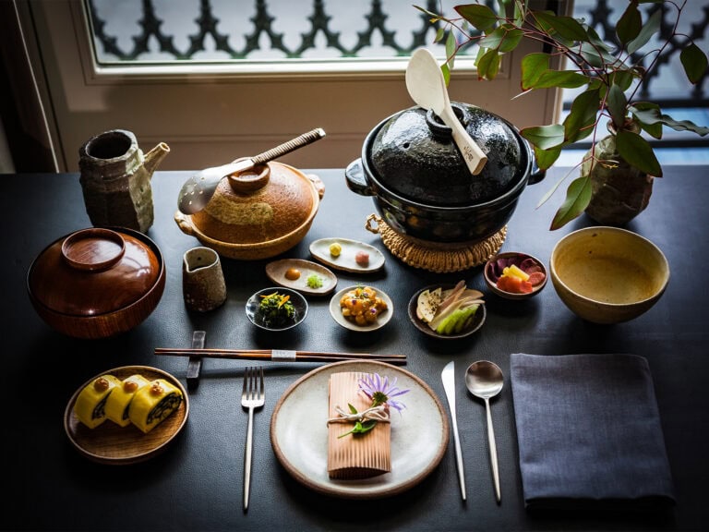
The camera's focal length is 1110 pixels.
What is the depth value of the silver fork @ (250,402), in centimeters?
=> 114.4 cm
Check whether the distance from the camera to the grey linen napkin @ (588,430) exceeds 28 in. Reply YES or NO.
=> YES
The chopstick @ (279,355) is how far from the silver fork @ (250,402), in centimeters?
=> 6.5 cm
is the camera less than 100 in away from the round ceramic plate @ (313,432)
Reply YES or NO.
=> YES
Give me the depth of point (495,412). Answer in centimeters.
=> 113.9 cm
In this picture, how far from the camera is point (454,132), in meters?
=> 1.188 m
